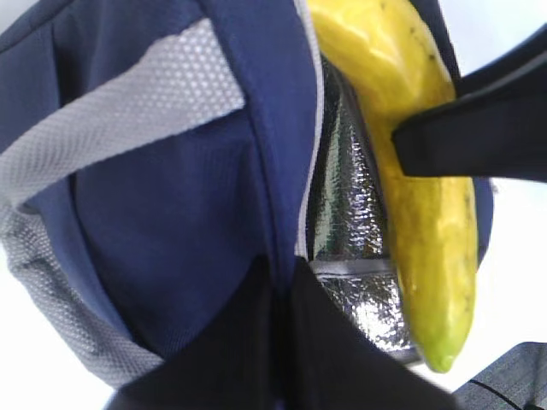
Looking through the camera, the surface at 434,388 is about 6 cm away.
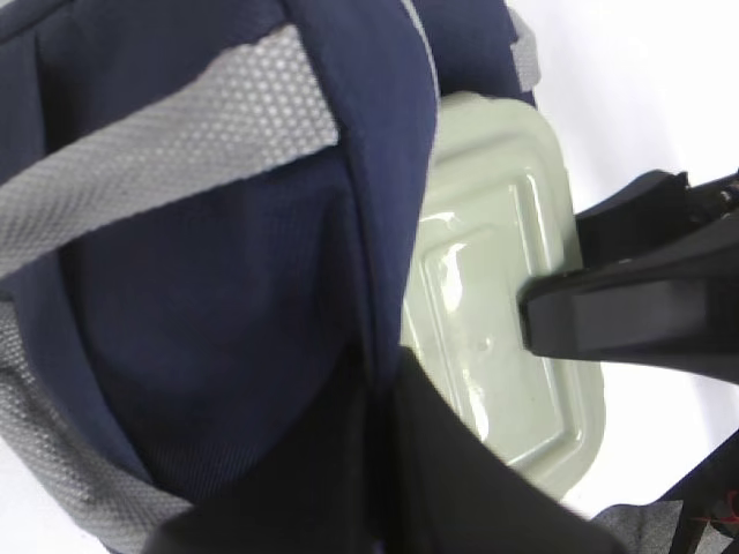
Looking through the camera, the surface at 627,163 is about 42 cm away.
